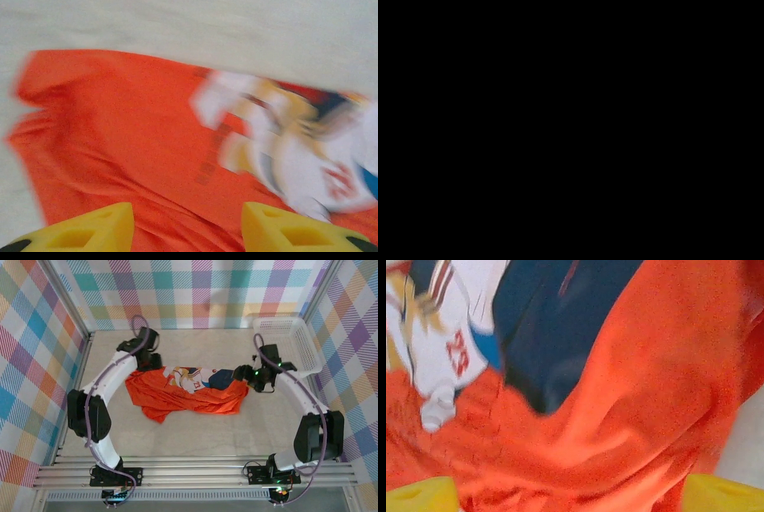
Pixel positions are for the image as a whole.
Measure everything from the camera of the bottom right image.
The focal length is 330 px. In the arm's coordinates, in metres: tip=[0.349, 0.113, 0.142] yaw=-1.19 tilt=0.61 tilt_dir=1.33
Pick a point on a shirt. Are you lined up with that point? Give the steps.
Shirt: at (667, 378)
Spot straight below the gripper: (655, 416)
Gap right in the image ≈ 0.005 m
Gap up in the image ≈ 0.021 m
Image right, in the arm's axes = (cos(yaw), sin(yaw)) = (cos(-1.19), sin(-1.19)) = (0.372, -0.928)
Image up, in the arm's axes = (-sin(yaw), cos(yaw)) = (0.928, 0.372)
Move = gap right × image right + gap up × image up = 0.005 × (0.372, -0.928) + 0.021 × (0.928, 0.372) = (0.021, 0.003) m
New position = tip + move = (0.349, 0.113) + (0.021, 0.003) = (0.370, 0.116) m
Length of the move = √(0.021² + 0.003²) = 0.021 m
Lined up (within 0.02 m)? 0.021 ≥ 0.02, so no
